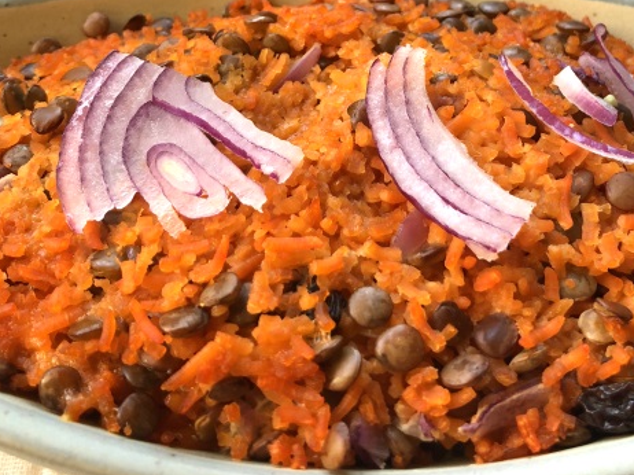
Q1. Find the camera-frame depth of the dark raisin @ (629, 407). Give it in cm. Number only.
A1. 24.4

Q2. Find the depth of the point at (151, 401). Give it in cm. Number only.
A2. 24.7

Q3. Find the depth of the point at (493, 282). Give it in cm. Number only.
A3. 25.2

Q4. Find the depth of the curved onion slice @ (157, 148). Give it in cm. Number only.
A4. 26.4

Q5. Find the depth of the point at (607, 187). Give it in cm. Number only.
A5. 26.6

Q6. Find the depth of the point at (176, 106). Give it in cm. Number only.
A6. 26.9

